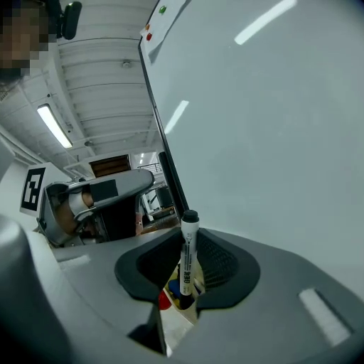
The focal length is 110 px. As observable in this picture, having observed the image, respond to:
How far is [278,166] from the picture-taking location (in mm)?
63

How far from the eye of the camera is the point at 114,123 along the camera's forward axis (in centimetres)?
191.6

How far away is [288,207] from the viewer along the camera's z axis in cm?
6.1

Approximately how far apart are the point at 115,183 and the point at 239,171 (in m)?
0.14

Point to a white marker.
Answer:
(188, 252)

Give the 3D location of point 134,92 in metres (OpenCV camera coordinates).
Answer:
(-0.814, -1.469, 1.398)

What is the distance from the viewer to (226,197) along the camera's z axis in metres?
0.12

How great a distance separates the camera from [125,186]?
0.13 meters

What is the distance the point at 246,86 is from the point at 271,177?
0.08 m

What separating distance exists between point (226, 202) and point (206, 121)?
9.8cm

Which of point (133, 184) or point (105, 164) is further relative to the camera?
point (105, 164)

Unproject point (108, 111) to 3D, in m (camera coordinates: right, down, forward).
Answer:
(-1.363, -1.261, 1.551)

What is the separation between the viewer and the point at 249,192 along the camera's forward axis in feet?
0.30

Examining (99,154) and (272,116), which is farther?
(99,154)

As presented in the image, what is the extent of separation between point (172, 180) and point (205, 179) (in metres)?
0.09

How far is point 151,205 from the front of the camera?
3.17 meters

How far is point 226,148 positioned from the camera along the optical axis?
100 mm

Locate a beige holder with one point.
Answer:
[177, 325]

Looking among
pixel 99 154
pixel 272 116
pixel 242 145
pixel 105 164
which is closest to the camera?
pixel 272 116
